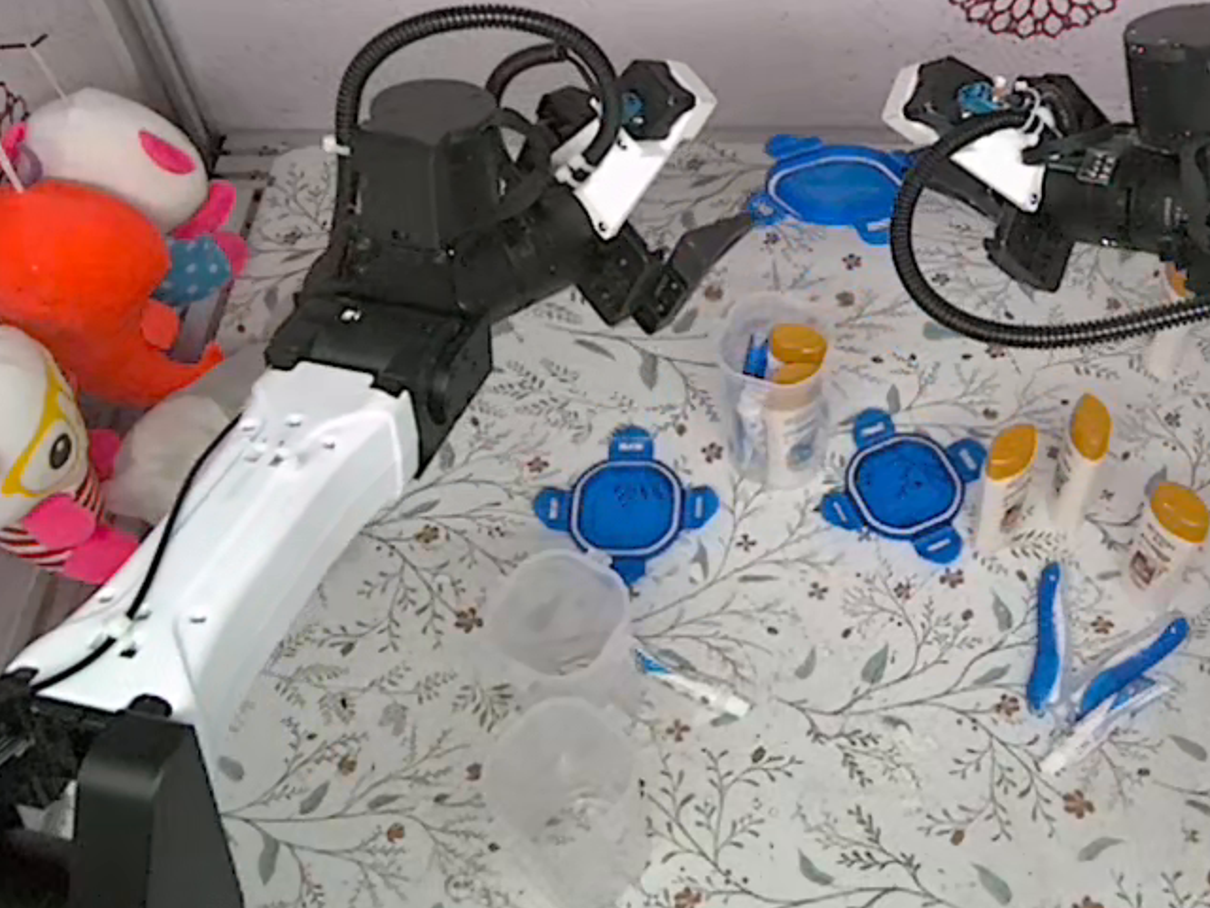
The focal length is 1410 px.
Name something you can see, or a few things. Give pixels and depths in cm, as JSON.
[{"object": "yellow cap bottle near toothbrushes", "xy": [1093, 419], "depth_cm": 92.3}, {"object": "left blue container lid", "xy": [632, 507], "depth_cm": 101.2}, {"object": "lower middle blue lid", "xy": [910, 487], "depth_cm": 102.0}]
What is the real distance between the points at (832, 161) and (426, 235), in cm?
25.1
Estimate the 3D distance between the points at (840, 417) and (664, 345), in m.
0.154
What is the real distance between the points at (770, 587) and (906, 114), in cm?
42.2
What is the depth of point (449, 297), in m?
0.645
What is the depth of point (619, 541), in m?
0.990
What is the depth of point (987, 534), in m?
0.967
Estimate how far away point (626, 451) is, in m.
1.035
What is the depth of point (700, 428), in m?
1.048
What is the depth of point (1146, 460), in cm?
103.7
